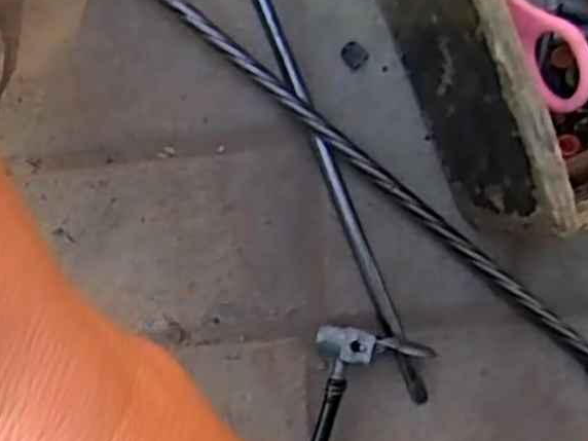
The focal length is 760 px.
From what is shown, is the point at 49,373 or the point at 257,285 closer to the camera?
the point at 49,373

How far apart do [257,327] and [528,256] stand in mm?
147

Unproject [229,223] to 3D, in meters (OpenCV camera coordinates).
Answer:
(-0.034, 0.002, 0.397)

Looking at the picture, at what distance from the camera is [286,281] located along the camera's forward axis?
40.3cm

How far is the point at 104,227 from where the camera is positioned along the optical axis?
0.389 m

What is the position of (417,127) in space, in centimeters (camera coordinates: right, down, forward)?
(6.2, -4.6, 41.1)

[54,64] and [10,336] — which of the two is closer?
[10,336]

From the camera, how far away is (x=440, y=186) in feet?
1.359

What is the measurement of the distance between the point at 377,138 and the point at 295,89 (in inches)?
1.97

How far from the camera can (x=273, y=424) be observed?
403 mm

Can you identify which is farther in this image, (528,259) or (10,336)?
(528,259)

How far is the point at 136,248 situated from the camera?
39.1 cm

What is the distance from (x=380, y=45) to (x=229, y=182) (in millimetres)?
102

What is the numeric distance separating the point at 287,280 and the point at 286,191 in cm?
4.6

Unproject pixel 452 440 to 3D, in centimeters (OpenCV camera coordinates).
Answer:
(8.5, 11.8, 41.6)

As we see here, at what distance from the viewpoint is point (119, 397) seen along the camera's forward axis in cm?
13.2

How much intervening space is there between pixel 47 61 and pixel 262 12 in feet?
0.365

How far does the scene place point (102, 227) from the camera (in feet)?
1.275

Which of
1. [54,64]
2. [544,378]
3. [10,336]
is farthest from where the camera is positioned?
[544,378]

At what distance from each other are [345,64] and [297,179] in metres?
0.062

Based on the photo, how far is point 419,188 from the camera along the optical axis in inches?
16.32

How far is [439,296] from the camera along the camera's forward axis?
0.413 meters

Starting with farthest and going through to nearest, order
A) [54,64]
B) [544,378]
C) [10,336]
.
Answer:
[544,378] > [54,64] > [10,336]
